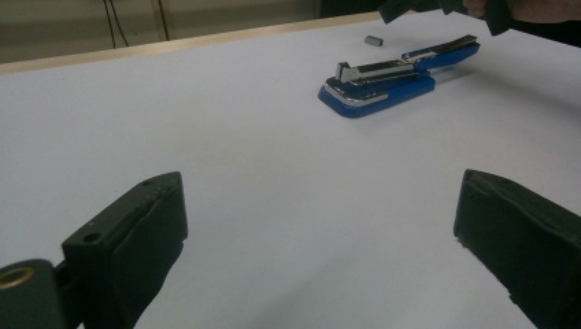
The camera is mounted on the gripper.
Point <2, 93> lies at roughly 28.3 cm from the camera.
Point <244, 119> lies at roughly 27.1 cm from the camera.
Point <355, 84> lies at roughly 28.1 cm from the camera.
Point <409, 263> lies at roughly 17.1 cm from the camera.
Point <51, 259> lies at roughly 16.2 cm from the camera.
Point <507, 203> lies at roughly 7.4 cm from the camera.
